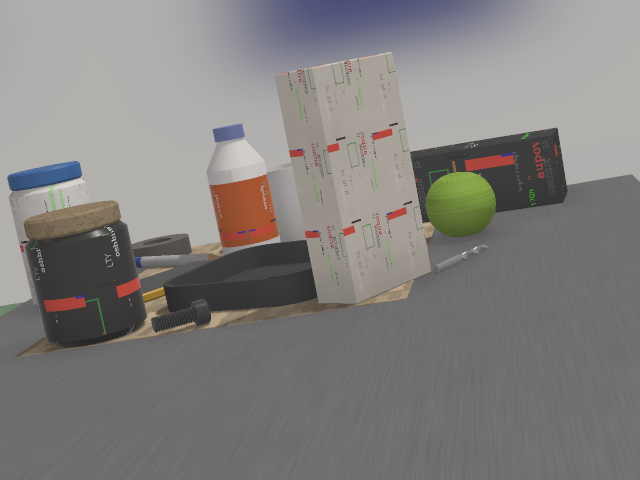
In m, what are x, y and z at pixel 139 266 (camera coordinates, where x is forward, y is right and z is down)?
(1.188, -0.189, 0.028)

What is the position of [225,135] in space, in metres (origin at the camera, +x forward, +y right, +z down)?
(1.103, -0.092, -0.101)

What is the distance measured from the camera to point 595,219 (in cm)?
97.3

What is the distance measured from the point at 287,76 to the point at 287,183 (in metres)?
0.35

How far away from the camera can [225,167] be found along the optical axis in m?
1.09

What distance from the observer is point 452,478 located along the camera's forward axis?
463 mm

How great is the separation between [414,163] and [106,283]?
1.263 ft

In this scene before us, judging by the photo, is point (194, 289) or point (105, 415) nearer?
point (105, 415)

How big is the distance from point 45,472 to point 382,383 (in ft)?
0.59

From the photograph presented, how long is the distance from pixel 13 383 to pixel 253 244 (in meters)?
0.37

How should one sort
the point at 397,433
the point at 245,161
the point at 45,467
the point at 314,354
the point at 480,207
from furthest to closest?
the point at 245,161, the point at 480,207, the point at 314,354, the point at 45,467, the point at 397,433

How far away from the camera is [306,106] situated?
0.80 meters

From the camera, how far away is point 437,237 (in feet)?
3.39

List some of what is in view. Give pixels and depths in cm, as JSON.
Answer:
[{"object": "bottle", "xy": [240, 192], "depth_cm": 109.7}, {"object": "jar", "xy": [84, 274], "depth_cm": 84.3}]

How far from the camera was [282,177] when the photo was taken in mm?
1149

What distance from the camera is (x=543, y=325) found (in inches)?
26.28

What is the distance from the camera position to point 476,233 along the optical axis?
1.00 meters

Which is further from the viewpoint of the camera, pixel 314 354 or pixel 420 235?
pixel 420 235
